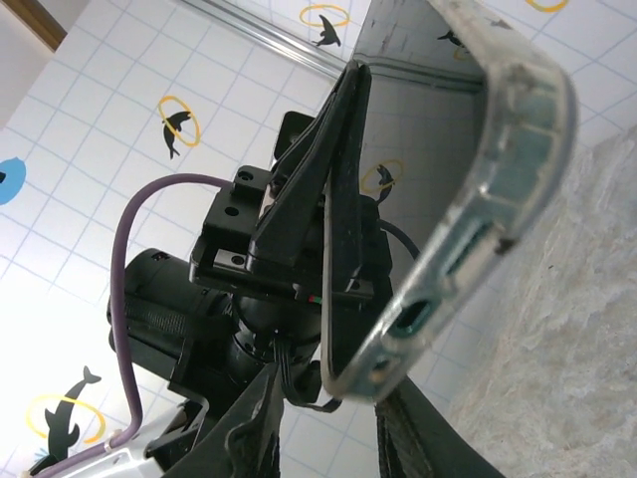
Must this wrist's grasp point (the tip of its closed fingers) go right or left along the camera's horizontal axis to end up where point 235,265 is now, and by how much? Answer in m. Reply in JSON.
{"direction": "left", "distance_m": 0.041}

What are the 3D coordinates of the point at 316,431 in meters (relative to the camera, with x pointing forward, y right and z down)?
(0.681, -0.011, 0.337)

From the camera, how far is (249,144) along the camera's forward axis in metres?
0.746

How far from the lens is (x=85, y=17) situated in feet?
2.484

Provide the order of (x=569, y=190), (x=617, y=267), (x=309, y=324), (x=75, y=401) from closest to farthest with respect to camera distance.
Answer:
(x=309, y=324)
(x=617, y=267)
(x=569, y=190)
(x=75, y=401)

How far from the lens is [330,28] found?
0.677m

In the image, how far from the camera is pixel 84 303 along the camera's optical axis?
69.2 cm

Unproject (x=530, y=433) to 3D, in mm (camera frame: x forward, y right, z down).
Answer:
(428, 232, 216)

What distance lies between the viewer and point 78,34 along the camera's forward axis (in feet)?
2.468

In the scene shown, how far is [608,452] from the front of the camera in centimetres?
33.3

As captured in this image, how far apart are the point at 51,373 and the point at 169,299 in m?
0.620

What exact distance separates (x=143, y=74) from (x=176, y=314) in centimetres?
69.1

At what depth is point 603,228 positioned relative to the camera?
486 millimetres

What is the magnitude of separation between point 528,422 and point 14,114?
97.2 cm

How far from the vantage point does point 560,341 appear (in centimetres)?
45.7

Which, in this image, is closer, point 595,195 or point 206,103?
point 595,195

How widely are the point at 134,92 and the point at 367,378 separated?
0.829 meters

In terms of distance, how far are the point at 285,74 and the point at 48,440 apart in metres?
0.784

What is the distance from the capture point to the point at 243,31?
0.755m

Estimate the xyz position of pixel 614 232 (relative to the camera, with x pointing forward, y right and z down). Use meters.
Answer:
(0.463, 0.351, -0.008)

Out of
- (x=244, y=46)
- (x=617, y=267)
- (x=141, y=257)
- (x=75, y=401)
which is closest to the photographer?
(x=141, y=257)

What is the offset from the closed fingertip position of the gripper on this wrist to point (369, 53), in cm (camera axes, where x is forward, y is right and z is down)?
(4.7, 1.5, -10.3)

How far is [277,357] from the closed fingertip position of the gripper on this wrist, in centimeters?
11.5

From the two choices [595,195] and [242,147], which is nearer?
[595,195]

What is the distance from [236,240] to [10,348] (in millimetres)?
732

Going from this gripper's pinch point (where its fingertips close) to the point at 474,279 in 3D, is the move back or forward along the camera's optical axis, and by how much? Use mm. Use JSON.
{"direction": "back", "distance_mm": 41}

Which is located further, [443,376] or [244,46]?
[244,46]
